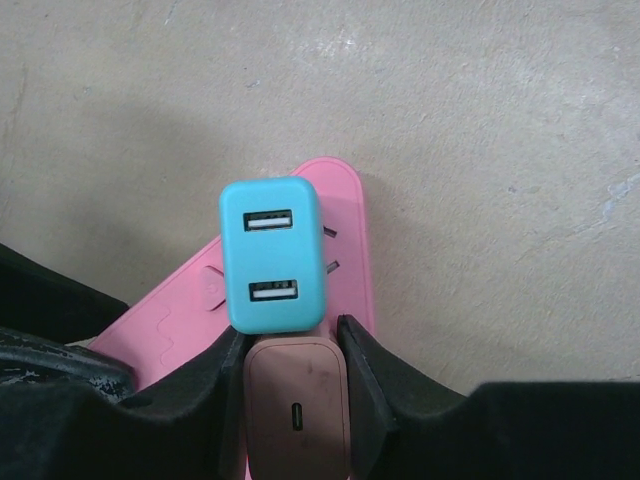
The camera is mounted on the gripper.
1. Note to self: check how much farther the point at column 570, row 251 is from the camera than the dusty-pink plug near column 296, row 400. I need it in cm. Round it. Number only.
5
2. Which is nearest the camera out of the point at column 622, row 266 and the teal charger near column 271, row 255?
teal charger near column 271, row 255
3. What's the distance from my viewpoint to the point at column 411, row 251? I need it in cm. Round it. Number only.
18
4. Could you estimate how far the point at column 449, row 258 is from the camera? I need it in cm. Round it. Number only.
18
